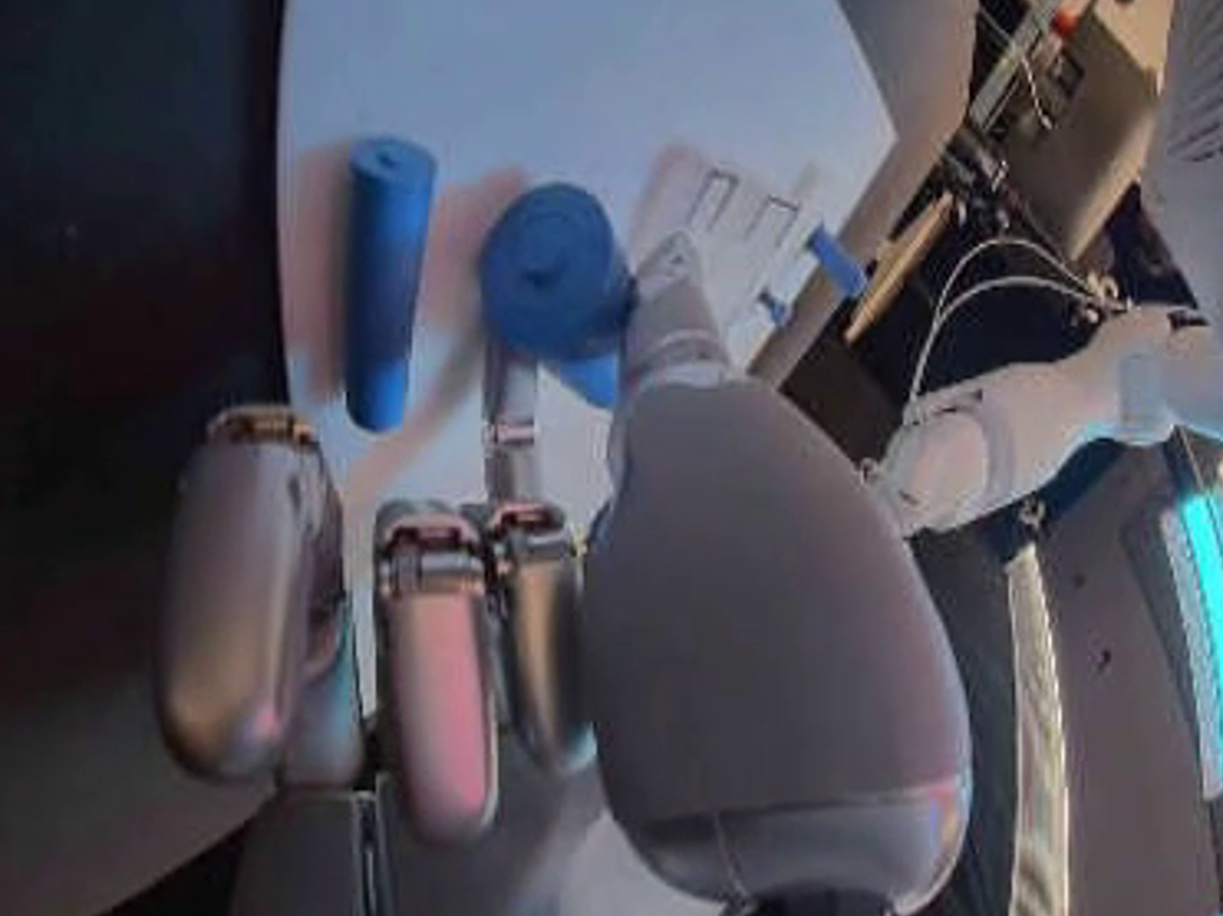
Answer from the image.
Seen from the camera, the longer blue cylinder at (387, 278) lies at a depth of 7 cm.
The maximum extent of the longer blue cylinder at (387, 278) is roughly 5 cm.
